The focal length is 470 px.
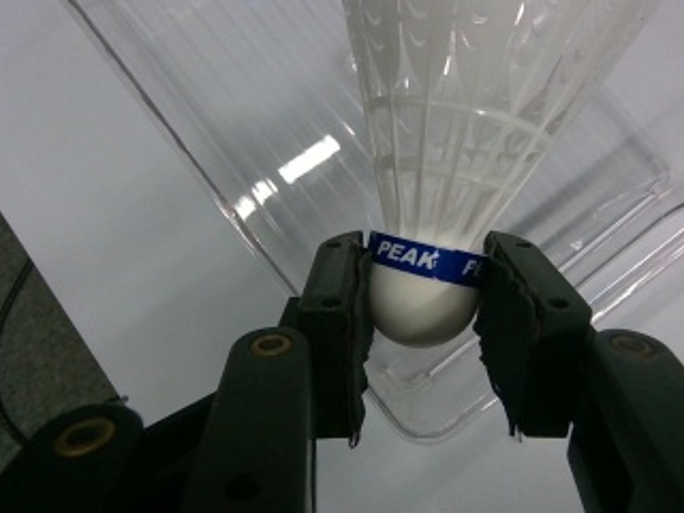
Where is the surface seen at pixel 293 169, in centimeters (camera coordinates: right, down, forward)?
(-2.0, -3.8, 20.4)

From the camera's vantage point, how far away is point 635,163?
0.192 metres

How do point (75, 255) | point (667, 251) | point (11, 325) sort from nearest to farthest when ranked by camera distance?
1. point (667, 251)
2. point (75, 255)
3. point (11, 325)

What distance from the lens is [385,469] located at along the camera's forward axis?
18.7cm

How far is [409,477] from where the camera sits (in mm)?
186

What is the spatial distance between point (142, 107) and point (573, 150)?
0.629ft

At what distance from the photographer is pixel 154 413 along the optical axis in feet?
0.651

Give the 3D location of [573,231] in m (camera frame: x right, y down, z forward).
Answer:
(0.100, -0.011, 0.191)

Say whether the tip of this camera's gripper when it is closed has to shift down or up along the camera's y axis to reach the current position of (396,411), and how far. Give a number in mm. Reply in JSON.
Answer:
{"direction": "down", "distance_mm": 56}

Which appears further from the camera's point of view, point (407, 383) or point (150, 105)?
point (150, 105)

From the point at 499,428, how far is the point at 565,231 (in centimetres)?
8.7

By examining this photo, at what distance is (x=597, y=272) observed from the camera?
0.189m

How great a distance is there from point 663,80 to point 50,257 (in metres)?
0.282

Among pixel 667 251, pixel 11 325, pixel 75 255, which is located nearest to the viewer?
pixel 667 251

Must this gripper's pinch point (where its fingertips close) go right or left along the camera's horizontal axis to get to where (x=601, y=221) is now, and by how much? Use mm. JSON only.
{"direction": "right", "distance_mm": 93}

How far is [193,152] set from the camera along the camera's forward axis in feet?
0.686

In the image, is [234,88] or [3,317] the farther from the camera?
[3,317]

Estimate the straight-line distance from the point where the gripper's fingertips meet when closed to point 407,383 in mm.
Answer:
88

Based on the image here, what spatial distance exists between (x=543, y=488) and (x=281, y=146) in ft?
0.593

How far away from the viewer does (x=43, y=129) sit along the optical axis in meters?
0.217

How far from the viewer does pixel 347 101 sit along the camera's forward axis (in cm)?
20.5

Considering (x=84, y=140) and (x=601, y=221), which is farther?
(x=84, y=140)

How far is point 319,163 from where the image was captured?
8.01 inches

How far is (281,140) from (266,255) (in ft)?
0.168

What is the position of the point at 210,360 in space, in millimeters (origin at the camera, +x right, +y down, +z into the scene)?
(-54, 43, 199)

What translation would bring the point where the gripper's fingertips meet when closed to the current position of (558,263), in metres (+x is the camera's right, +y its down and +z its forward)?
(0.073, -0.004, 0.078)

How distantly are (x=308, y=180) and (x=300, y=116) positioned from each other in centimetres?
2.9
